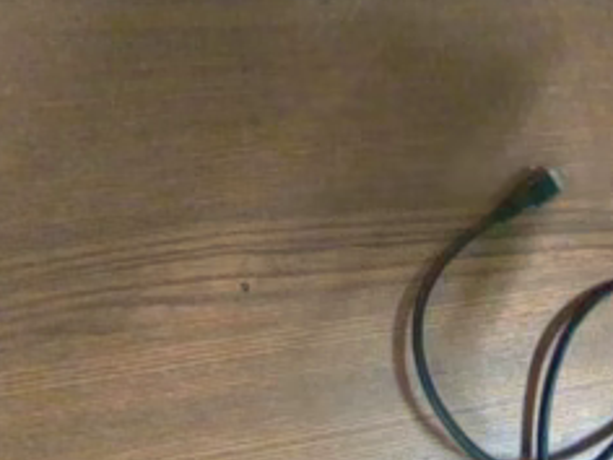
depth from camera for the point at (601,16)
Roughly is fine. I'd estimate 20in.
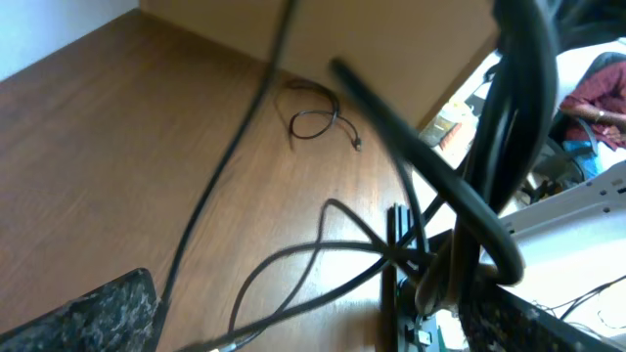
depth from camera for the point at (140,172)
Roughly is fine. I'd estimate 20in.
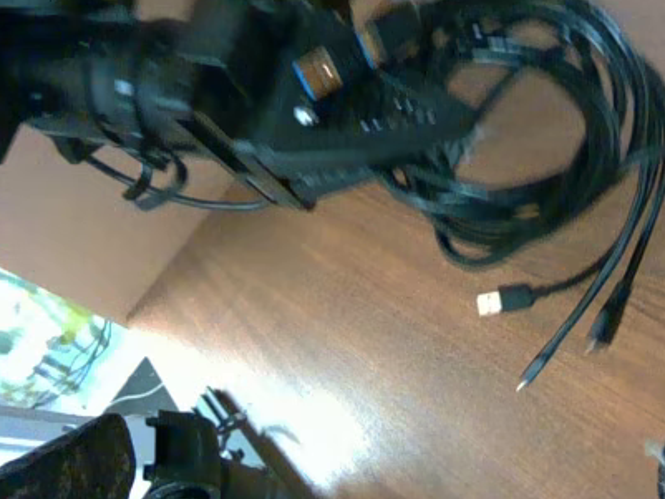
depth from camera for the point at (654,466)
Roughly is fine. I'd estimate 14in.
